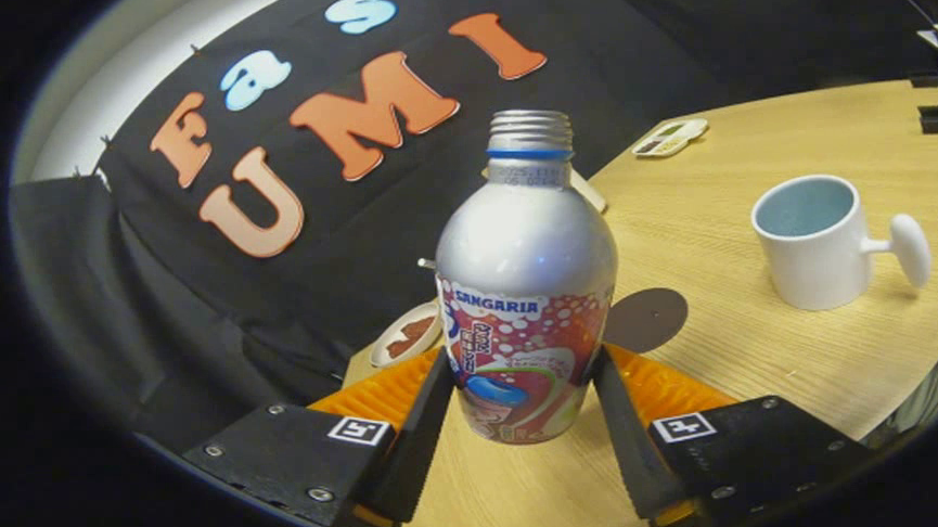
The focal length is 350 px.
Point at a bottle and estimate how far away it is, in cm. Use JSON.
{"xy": [525, 249], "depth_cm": 9.5}
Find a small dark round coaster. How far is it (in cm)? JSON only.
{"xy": [645, 320], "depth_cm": 26.1}
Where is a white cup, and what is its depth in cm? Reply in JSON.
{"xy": [794, 206], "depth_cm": 18.1}
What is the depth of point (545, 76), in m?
0.721
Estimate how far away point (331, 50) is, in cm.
62.8
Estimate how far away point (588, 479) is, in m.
0.164
